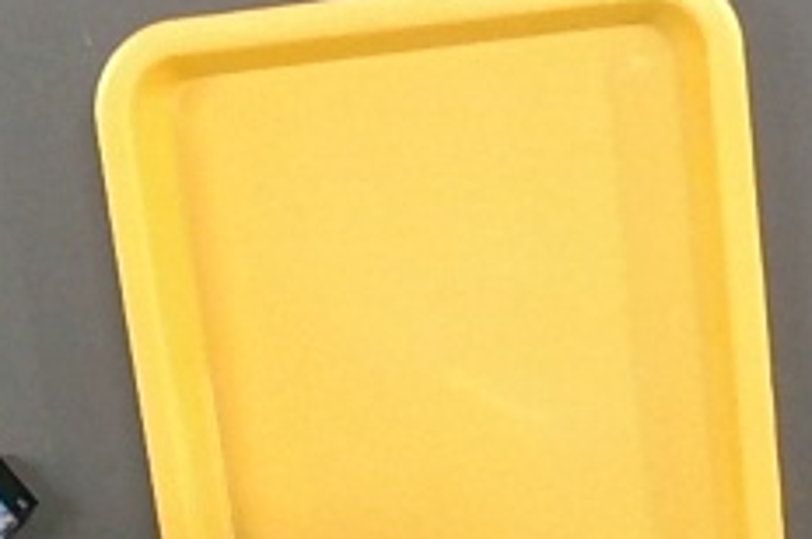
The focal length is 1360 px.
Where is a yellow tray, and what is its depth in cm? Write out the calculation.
Pixel: (439, 236)
Edges: (140, 410), (763, 341)
Apparent span = √((763 − 140)² + (410 − 341)²) = 627 px
Physical span ≈ 26.5 cm
Distance from the camera = focal length × physical span ÷ apparent span = 1360 × 26.5 ÷ 627 = 57.5 cm
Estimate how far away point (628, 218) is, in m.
0.58
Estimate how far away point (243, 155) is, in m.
0.59
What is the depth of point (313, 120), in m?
0.58
